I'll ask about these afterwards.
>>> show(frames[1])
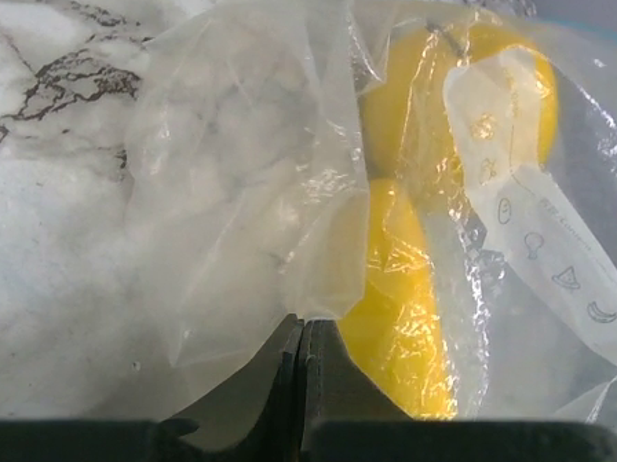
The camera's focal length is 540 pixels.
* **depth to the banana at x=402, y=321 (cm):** 16.7
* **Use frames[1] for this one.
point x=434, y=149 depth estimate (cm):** 19.1
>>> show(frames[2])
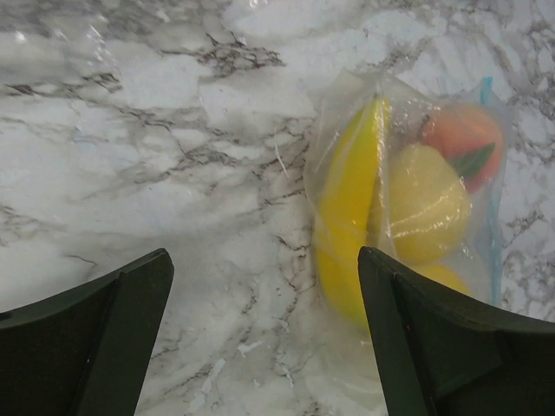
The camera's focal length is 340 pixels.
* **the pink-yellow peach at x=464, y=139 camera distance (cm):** 26.1
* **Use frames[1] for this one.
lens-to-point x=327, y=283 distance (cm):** 16.7
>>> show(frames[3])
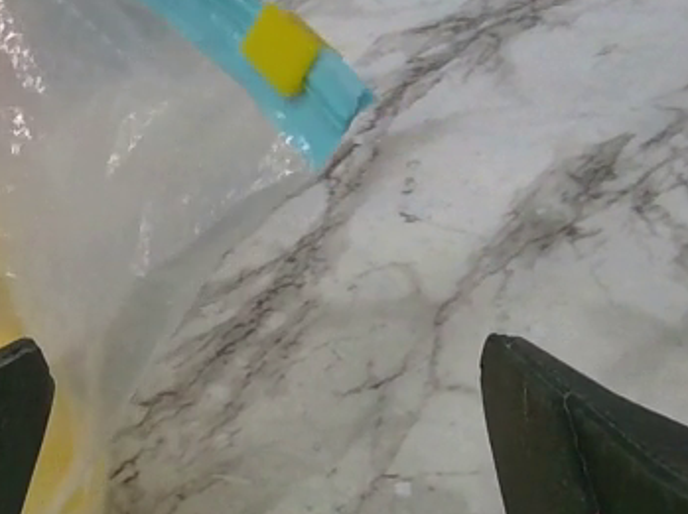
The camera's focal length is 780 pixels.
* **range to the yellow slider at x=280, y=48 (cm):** 12.2
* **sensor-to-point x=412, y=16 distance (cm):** 46.7
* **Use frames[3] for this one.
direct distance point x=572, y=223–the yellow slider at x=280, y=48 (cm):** 24.0
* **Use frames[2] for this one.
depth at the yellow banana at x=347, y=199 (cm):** 22.7
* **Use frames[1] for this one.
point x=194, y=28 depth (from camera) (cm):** 17.2
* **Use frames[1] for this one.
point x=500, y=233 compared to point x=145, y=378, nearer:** point x=145, y=378
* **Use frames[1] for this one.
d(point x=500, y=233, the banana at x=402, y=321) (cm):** 5.4
